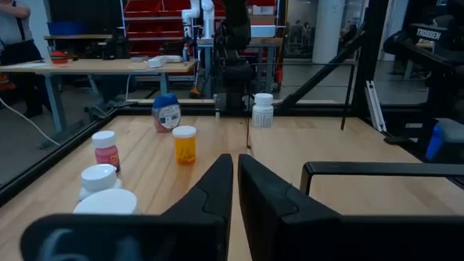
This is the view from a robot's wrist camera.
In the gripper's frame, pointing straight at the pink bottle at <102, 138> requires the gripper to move down.
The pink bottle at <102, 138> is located 380 mm from the end effector's fingertips.
